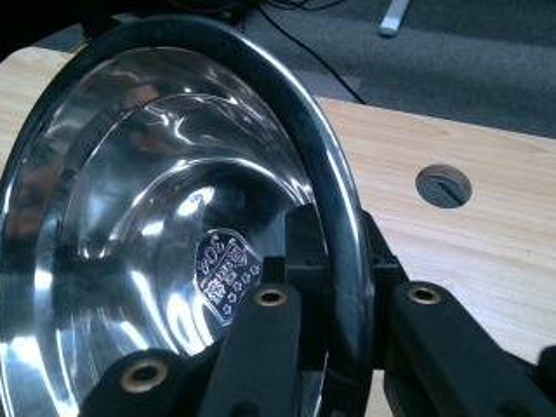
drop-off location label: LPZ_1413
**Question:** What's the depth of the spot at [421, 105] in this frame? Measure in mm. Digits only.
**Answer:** 1358

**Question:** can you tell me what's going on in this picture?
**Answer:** a black gripper is holding the rim of a shiny metal bowl over a light wooden table, with a dark grey floor behind it.

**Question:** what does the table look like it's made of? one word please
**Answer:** wood

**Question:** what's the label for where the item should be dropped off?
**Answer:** the drop-off label is LPZ_1413.

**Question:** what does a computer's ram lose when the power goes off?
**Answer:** the data stored in it

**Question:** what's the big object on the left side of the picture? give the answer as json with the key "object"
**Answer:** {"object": "metal bowl"}

